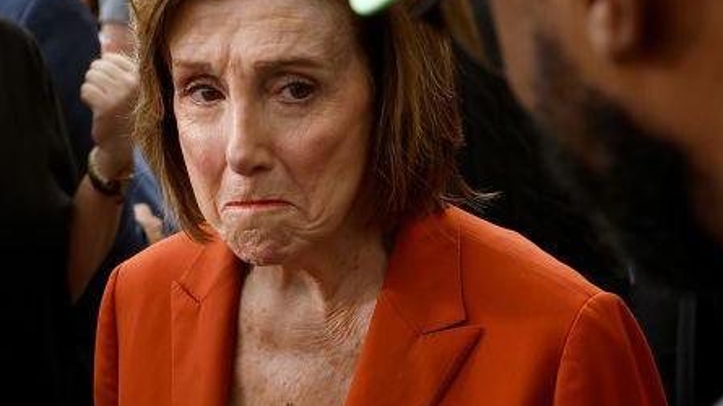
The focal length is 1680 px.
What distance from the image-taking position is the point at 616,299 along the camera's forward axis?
2327 mm

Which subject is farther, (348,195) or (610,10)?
(348,195)

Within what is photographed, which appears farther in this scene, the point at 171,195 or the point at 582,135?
the point at 171,195

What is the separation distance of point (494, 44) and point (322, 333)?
1.81ft

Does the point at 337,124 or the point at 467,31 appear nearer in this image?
the point at 467,31

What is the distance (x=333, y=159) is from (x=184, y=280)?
0.33 metres

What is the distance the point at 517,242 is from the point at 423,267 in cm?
15

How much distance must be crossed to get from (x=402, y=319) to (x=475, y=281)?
4.6 inches

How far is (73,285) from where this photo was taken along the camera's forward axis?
12.8ft

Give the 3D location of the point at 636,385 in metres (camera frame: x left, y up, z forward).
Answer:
(-0.37, -0.24, 2.26)

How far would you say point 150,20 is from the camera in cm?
249

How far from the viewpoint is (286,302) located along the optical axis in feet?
8.23

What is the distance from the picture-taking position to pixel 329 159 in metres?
2.43

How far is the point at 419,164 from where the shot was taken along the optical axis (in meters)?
2.45

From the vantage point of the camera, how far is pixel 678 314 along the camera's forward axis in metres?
3.65

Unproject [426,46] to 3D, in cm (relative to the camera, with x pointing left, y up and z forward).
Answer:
(-9, 23, 248)

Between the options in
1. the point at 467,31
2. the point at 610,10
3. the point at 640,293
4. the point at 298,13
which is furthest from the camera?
the point at 640,293

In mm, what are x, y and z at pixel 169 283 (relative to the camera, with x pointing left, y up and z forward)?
(297, -124, 2588)

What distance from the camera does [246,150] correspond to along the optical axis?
2402 millimetres

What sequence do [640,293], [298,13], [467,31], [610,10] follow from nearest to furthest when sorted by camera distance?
[610,10] < [467,31] < [298,13] < [640,293]

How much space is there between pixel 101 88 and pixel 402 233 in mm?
1656

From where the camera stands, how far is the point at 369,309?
8.05 feet

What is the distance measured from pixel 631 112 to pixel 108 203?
262 cm
